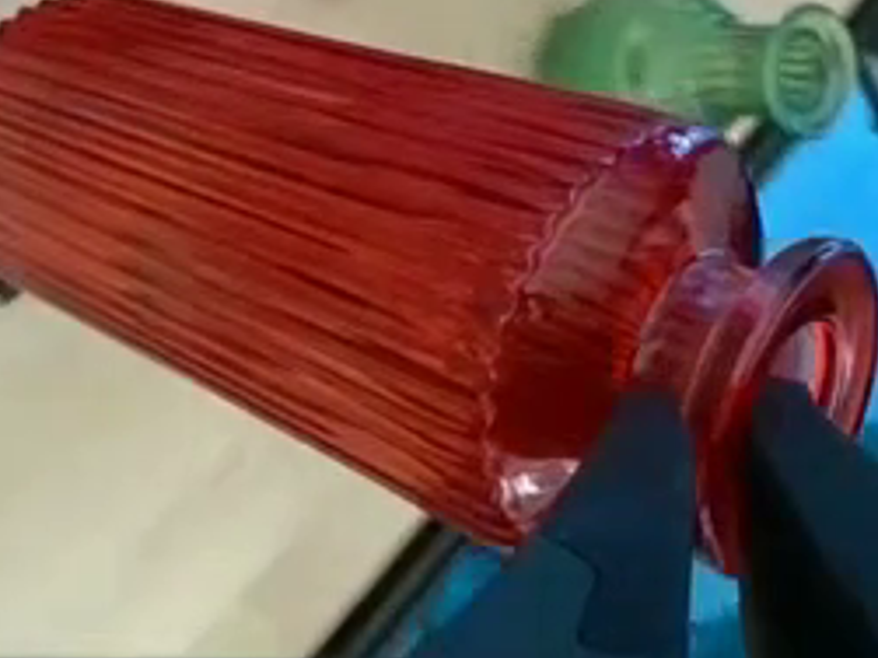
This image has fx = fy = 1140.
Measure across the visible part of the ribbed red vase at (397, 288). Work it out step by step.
Physical size ~ 5.5 cm
Edges: (358, 467), (447, 67)
Size in pixels = sqrt((447 - 358)**2 + (467 - 67)**2) = 410 px
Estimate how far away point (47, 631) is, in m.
0.40
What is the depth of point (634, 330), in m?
0.12
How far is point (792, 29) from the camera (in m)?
0.42
